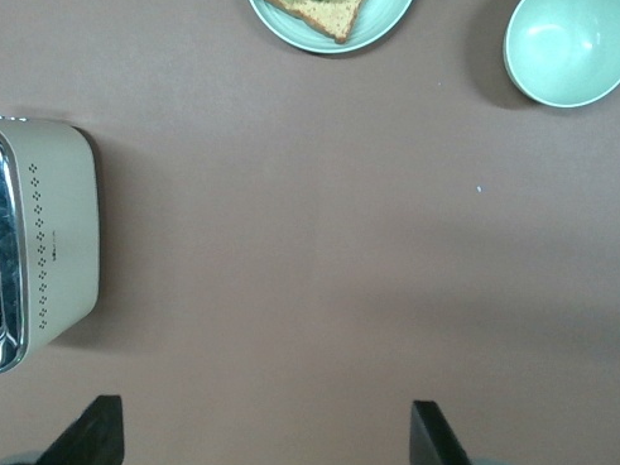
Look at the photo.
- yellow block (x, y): yellow block not found
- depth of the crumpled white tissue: crumpled white tissue not found
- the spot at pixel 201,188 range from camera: 60.3cm
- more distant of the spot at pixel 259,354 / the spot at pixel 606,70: the spot at pixel 259,354
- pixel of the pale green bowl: 572,37
